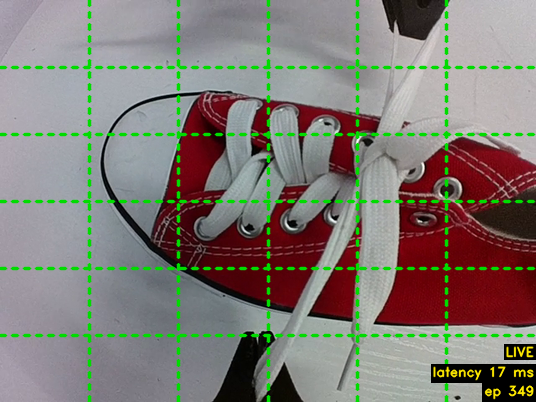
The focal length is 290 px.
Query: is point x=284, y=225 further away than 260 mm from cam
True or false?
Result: false
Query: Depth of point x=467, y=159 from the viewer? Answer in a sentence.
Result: The distance from the camera to point x=467, y=159 is 72 mm.
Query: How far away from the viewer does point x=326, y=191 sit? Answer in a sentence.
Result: The camera sees point x=326, y=191 at a depth of 94 mm.
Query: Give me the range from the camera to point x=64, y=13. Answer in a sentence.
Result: Point x=64, y=13 appears at a camera distance of 244 mm.
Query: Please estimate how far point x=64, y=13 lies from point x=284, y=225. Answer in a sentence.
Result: The distance separating point x=64, y=13 and point x=284, y=225 is roughly 372 mm.
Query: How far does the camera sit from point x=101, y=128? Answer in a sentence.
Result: From the viewpoint of this photo, point x=101, y=128 is 177 mm away.
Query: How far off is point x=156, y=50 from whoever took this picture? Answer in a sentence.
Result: Relative to the camera, point x=156, y=50 sits at a depth of 185 mm.
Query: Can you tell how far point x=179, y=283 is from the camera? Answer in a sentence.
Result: Point x=179, y=283 lies at roughly 141 mm from the camera.
